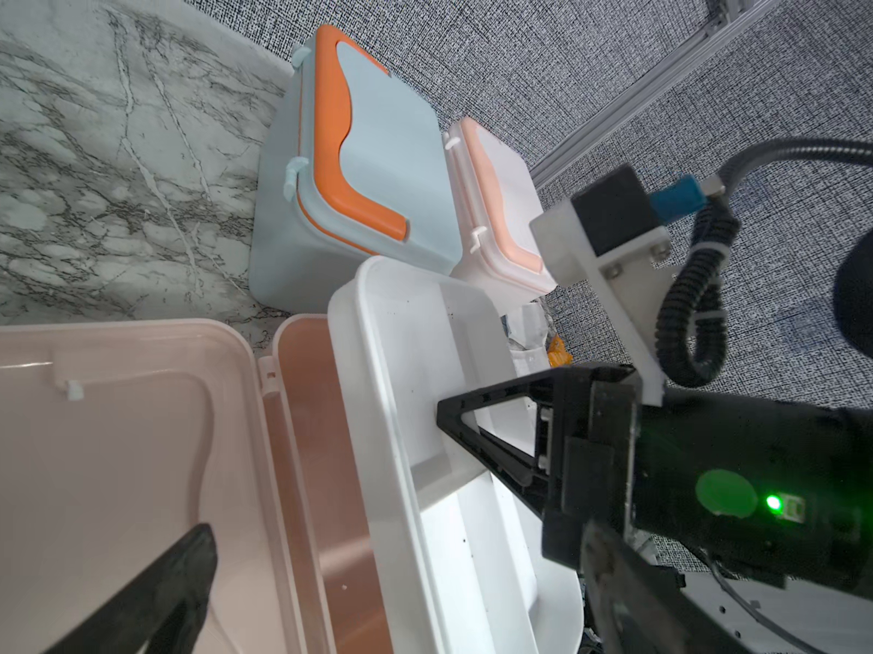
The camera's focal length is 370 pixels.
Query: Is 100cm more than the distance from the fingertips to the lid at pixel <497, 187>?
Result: Yes.
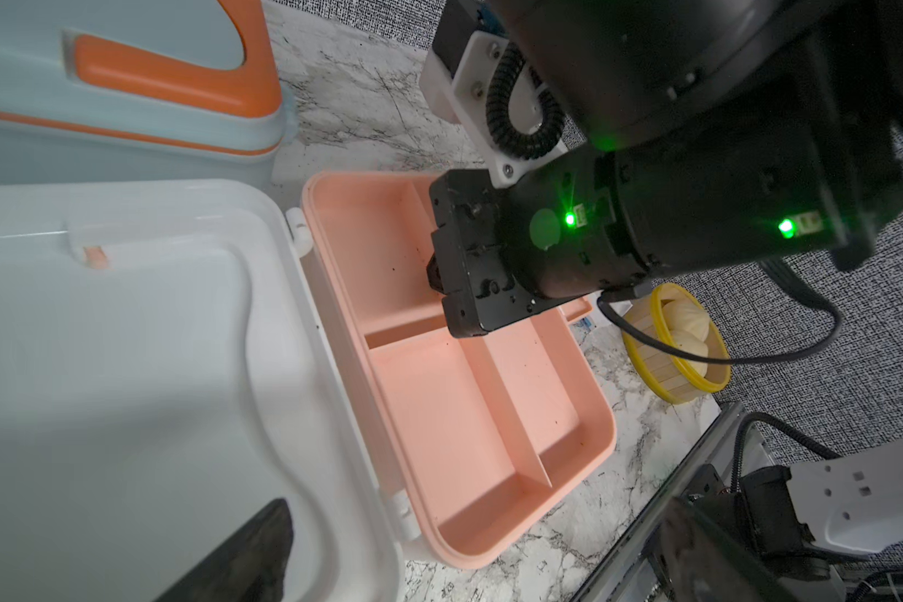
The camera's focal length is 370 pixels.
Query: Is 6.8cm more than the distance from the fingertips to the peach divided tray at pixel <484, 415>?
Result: No.
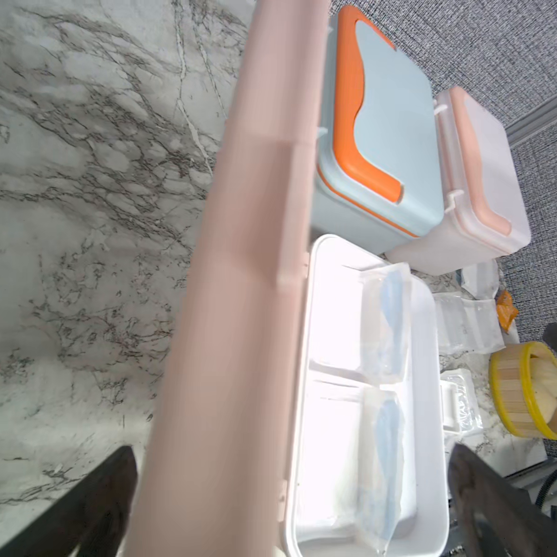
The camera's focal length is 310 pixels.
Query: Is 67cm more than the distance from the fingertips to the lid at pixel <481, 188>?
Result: Yes.
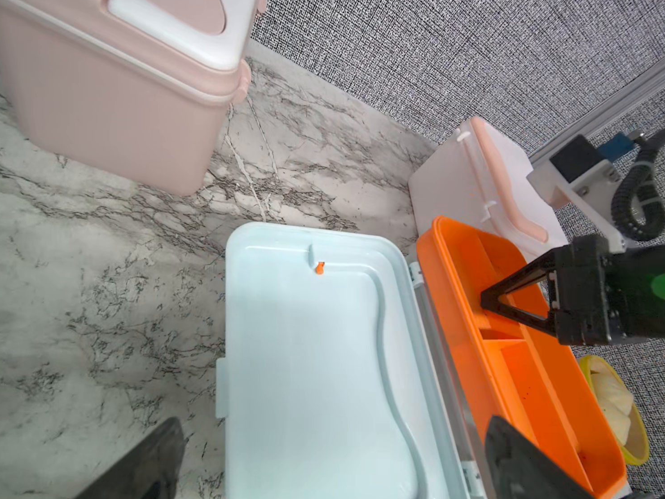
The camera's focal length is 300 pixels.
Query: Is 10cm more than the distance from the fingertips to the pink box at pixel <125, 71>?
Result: No.
